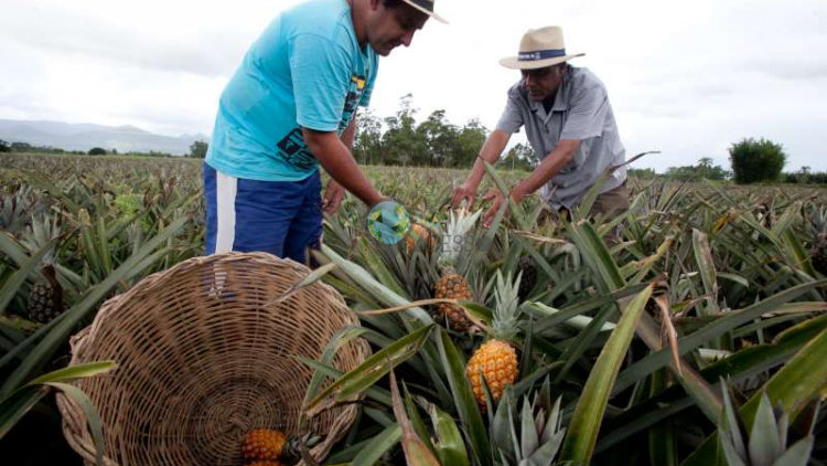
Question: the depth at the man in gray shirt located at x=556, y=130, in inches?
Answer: Approx. 97.5in.

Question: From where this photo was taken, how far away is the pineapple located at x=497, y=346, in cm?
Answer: Approx. 98.3cm.

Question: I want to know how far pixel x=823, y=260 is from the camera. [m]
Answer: Approx. 1.357m.

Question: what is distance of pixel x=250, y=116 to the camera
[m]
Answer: Approx. 1.625m.

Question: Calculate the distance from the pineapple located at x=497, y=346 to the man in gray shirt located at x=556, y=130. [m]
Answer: Approx. 1.719m.

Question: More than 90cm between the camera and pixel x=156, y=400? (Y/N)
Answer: Y.

